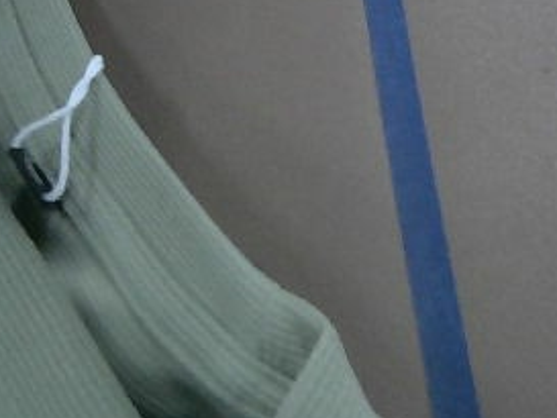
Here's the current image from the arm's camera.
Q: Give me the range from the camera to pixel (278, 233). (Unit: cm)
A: The camera is 22.0cm from pixel (278, 233).
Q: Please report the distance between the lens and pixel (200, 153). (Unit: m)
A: Looks like 0.232m.
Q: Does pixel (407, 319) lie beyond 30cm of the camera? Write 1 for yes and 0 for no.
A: 0
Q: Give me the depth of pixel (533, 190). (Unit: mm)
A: It's 214mm away.
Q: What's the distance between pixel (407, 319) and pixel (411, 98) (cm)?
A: Roughly 5.5cm.
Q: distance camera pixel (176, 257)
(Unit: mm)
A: About 221mm.
